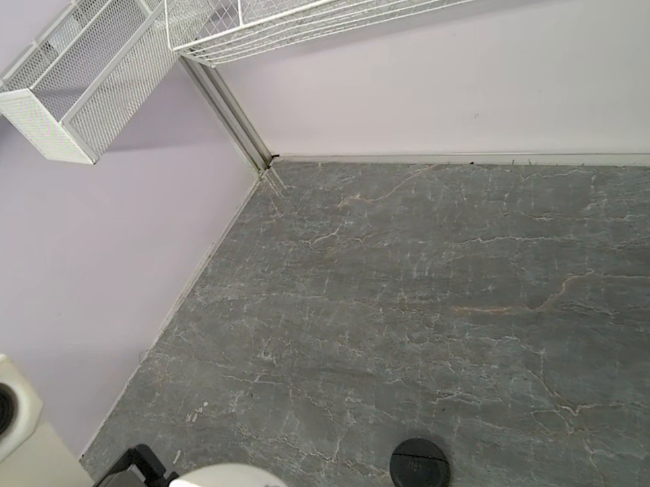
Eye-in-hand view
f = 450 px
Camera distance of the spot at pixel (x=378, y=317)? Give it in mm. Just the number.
545

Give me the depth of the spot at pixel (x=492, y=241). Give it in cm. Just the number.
54.7

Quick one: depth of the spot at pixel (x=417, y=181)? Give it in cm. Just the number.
65.1

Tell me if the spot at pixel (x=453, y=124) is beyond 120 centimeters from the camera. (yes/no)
no

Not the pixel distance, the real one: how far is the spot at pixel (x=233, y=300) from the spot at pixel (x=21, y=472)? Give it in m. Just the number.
0.504

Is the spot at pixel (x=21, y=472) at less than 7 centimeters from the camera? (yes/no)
no

